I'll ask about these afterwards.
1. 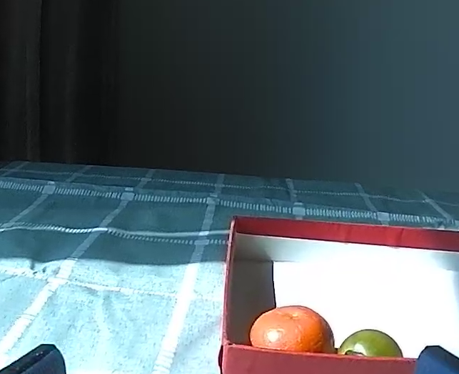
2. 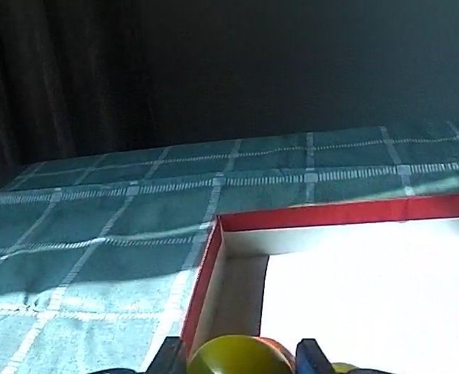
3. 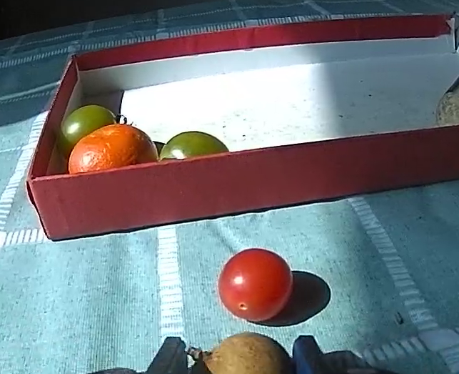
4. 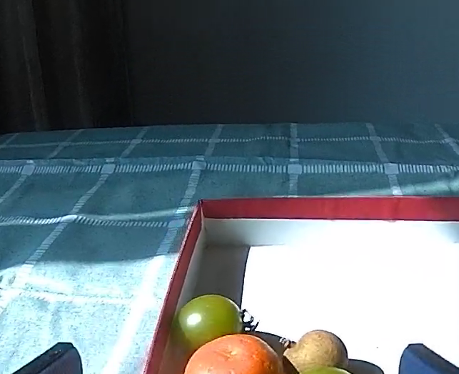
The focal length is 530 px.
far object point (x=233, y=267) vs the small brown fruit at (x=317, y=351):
point (x=233, y=267)
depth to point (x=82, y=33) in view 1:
1227 mm
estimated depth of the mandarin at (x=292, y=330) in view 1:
253 mm
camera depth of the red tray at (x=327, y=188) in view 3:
245 mm
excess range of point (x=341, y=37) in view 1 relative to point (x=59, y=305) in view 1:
882 mm
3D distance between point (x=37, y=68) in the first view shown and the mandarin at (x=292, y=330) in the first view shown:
918 mm
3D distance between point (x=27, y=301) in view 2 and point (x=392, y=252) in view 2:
269 mm
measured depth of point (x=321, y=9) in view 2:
1147 mm
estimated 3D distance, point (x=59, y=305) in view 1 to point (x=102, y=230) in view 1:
147 mm
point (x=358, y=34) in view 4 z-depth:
1124 mm
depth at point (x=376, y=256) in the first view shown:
409 mm
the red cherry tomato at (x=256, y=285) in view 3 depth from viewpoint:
179 mm
